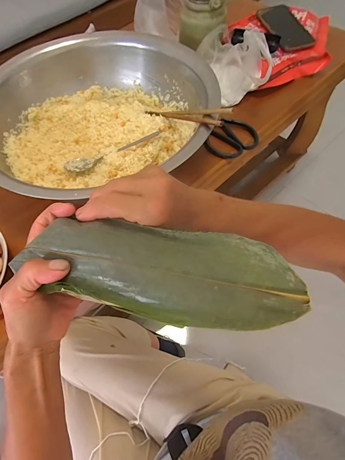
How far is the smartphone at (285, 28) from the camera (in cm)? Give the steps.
Edges: (268, 7), (303, 49)
True span across the line of sight ≈ 12.9 cm
Span in the image = sqrt((303 - 268)^2 + (49 - 7)^2) = 55 px
Focal length ≈ 270 px
Distance from the camera = focal length * true span / span in the image = 270 * 12.9 / 55 = 63.3 cm
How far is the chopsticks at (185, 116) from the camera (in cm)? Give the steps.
Edges: (146, 113), (232, 110)
True span across the line of sight ≈ 14.4 cm
Span in the image = sqrt((232 - 146)^2 + (113 - 110)^2) = 86 px
Distance from the camera = focal length * true span / span in the image = 270 * 14.4 / 86 = 45.2 cm
